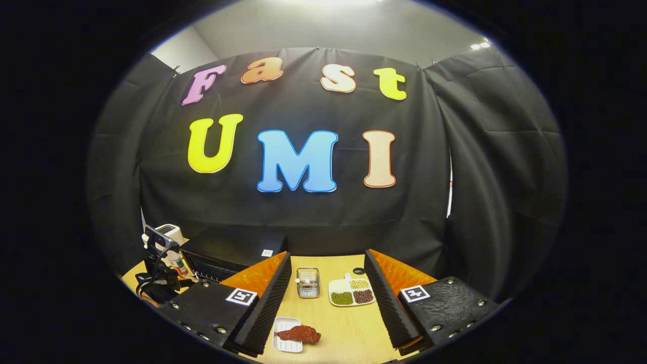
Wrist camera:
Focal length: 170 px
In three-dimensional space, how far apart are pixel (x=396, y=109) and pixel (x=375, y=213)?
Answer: approximately 55.9 centimetres
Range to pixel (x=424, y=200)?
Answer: approximately 66.1 centimetres
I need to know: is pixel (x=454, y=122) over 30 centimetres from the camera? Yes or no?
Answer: yes
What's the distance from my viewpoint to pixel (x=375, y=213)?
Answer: approximately 68.2 centimetres
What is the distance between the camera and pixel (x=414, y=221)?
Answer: approximately 68.0 centimetres
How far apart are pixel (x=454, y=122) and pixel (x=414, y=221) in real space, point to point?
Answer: approximately 59.9 centimetres
